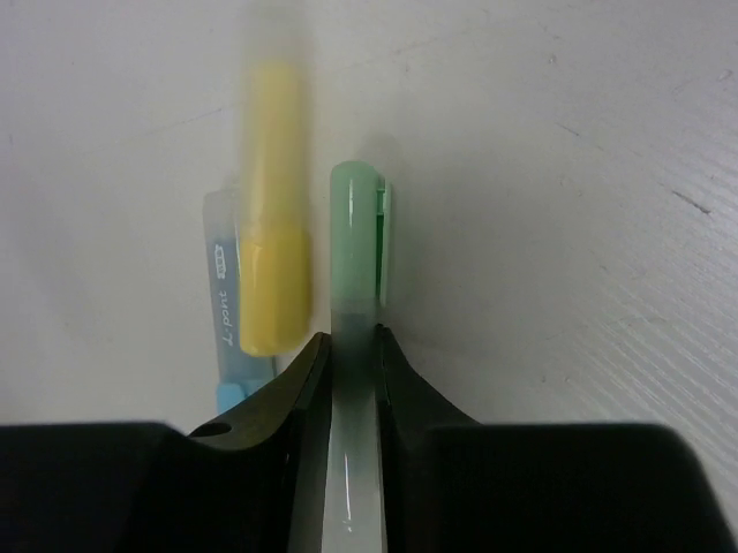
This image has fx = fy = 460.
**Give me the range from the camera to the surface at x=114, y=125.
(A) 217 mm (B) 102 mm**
(A) 217 mm

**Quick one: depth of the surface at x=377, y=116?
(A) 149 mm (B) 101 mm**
(A) 149 mm

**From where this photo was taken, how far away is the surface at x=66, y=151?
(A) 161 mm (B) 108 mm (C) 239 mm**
(C) 239 mm

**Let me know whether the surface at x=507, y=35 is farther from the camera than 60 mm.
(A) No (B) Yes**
(B) Yes

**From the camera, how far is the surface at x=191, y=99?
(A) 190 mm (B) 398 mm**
(A) 190 mm

